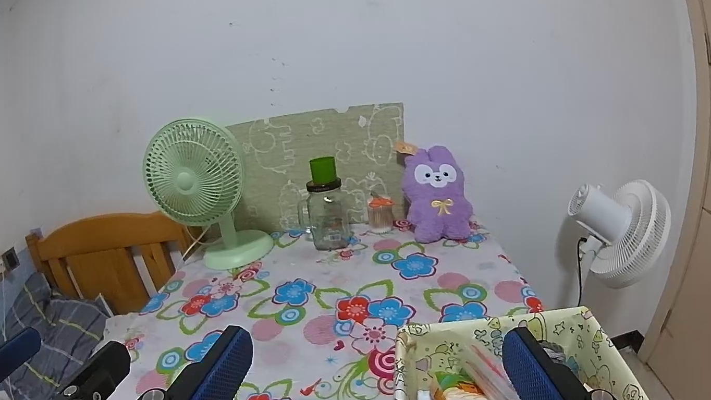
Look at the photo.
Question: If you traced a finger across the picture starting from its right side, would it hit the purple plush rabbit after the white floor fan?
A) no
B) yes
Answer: B)

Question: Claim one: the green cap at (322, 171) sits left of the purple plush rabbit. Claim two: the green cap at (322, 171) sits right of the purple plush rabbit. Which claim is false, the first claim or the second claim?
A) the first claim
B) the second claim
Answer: B)

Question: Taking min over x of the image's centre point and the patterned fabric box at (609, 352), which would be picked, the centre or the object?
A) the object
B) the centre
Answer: B)

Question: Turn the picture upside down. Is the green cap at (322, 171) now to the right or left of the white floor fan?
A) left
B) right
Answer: B)

